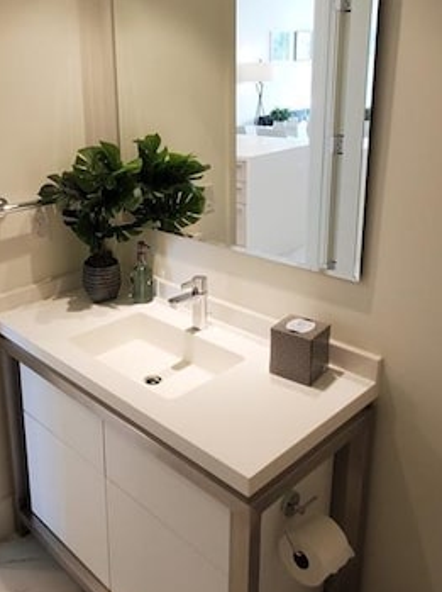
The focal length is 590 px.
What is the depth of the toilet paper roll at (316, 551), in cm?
138.7
